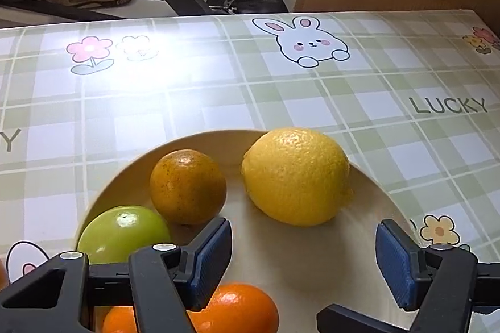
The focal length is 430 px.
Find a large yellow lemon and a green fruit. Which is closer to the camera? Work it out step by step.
Large yellow lemon: pixel (296, 170), depth ≈ 22.0 cm
Green fruit: pixel (122, 229), depth ≈ 17.8 cm
Depths: 17.8 < 22.0
Closer to the camera: green fruit
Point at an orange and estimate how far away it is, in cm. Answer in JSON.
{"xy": [239, 314], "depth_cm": 17.3}
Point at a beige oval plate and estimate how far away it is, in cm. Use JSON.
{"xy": [311, 268], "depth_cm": 23.3}
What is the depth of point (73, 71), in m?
0.298
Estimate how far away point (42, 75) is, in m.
0.287
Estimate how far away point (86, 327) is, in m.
0.069
